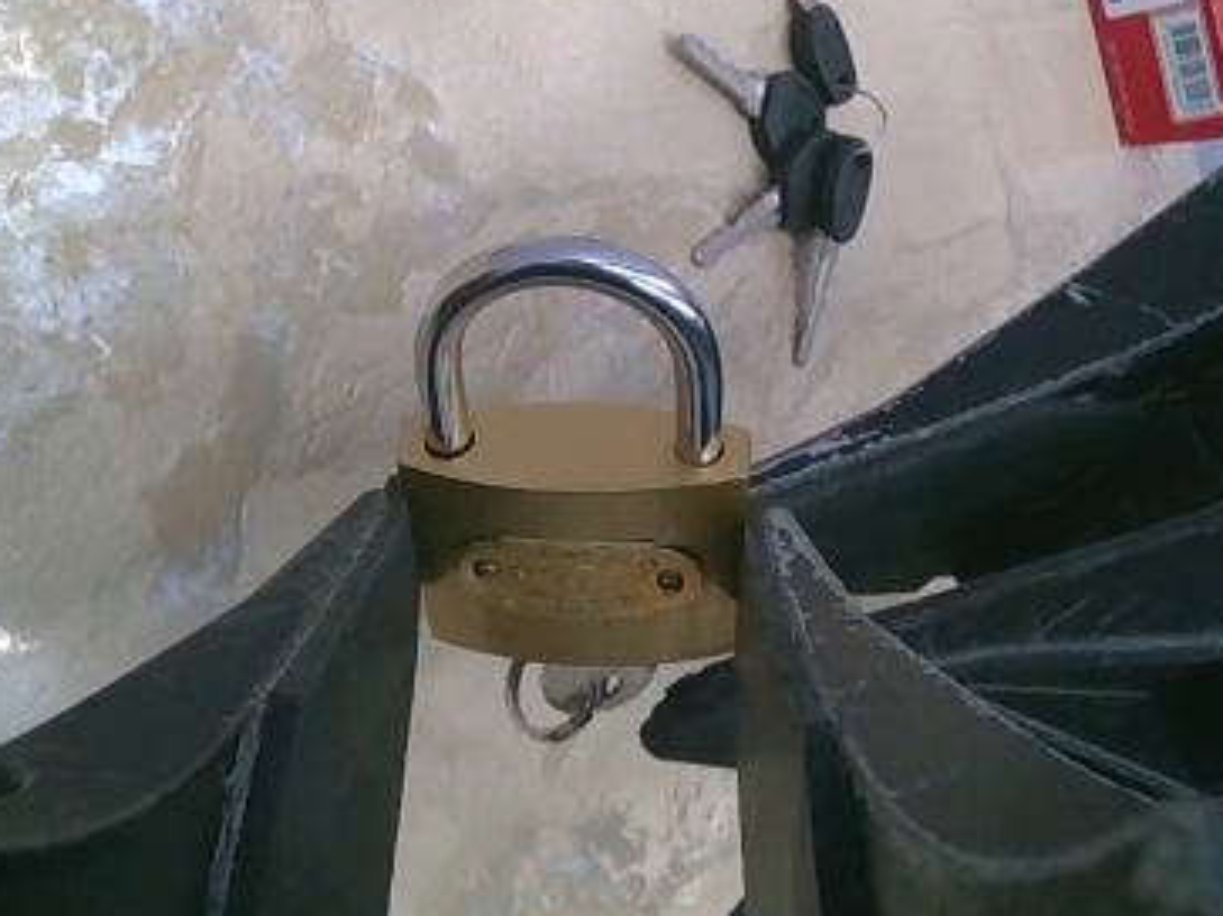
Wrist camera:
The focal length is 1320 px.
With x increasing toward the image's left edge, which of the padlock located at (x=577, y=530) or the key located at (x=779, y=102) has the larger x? the padlock
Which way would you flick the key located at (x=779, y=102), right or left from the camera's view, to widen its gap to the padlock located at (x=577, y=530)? right
